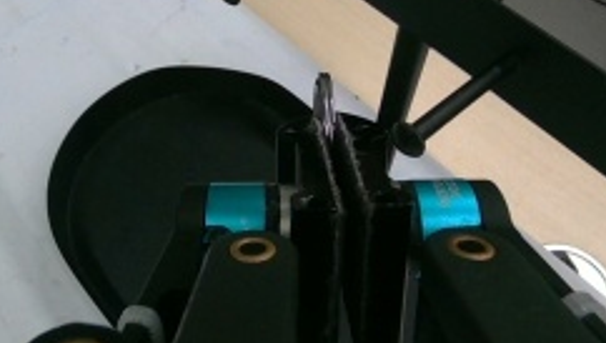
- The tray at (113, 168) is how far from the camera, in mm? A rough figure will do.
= 321
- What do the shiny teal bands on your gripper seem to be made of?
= They look like coloured metal.
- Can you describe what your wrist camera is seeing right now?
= My black gripper, with teal bands on its joints, reaches up from the bottom of the view, and a thin, shiny piece shows at the tips of its jaws. Behind it on a pale surface is a dark, shallow container with a rounded rim. Black bars cross the upper right, over a light tan surface.
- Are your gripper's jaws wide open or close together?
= They are close together, with only a narrow gap between them.
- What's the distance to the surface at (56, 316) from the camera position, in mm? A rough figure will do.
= 280
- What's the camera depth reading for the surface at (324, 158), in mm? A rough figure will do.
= 97
